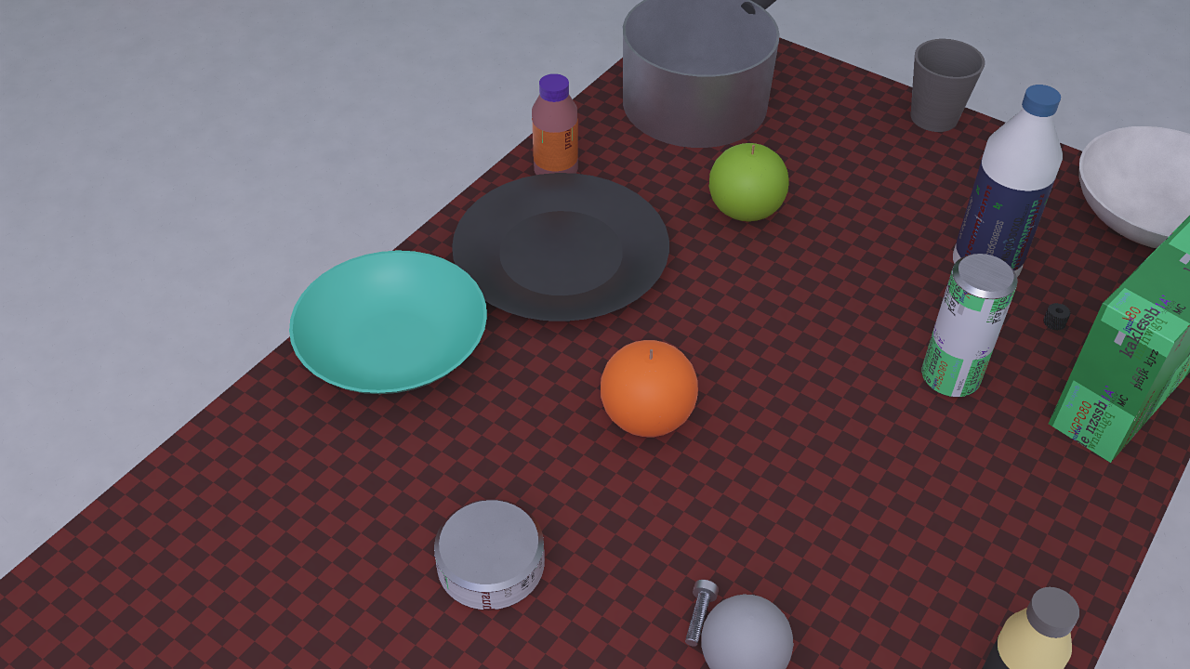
[request] does the bottle at (1013, 182) sit further than 30 inches away from the lens
(yes/no)
[reply] Yes.
[request] So how much further back is the plate at (561, 246) than the ball at (747, 635), then? Give it in inches. No need to be exact. Leave out the unit.
[reply] 14
[request] Work out how far the ball at (747, 635) is from the plate at (561, 246). Give it in inches. No need to be exact. Leave out the unit.
[reply] 19
[request] The can at (968, 324) vs the surface at (719, 64): is the first one nearer the camera? (yes/no)
[reply] Yes.
[request] how much behind the surface at (641, 407) is the surface at (52, 296)
Give it in inches. No need to be exact. Leave out the unit.
[reply] 51
[request] What is the direct line distance between the can at (968, 324) and the bottle at (1013, 182)? Give it in inches. No need to be exact. Leave out the unit.
[reply] 6
